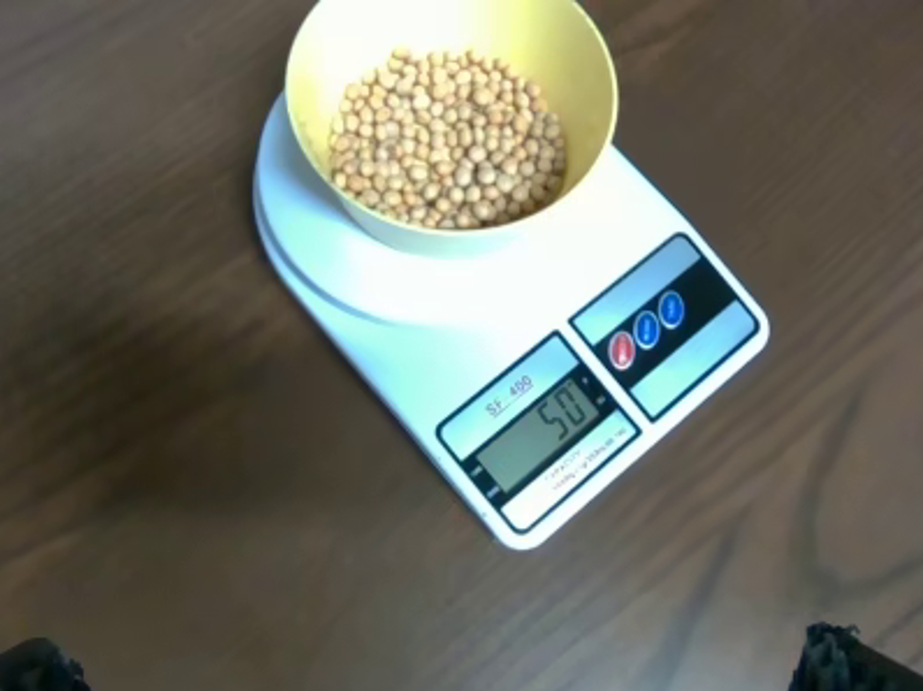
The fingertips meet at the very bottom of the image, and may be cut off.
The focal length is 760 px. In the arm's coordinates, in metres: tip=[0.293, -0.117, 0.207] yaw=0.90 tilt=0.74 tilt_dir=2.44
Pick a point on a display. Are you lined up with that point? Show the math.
Display: pixel (541, 423)
Going straight down, the gripper lands at: (423, 653)
Error right in the image ≈ 0.047 m
Error up in the image ≈ 0.089 m
Image right, in the arm's axes = (cos(yaw), sin(yaw)) = (cos(0.90), sin(0.90)) = (0.622, 0.783)
Image up, in the arm's axes = (-sin(yaw), cos(yaw)) = (-0.783, 0.622)
Move = error right × image right + error up × image up = 0.047 × (0.622, 0.783) + 0.089 × (-0.783, 0.622) = (-0.040, 0.092) m
New position = tip + move = (0.293, -0.117) + (-0.040, 0.092) = (0.253, -0.025) m
Length of the move = √((-0.040)² + 0.092²) = 0.100 m
Lined up (within 0.02 m)? 0.100 ≥ 0.02, so no
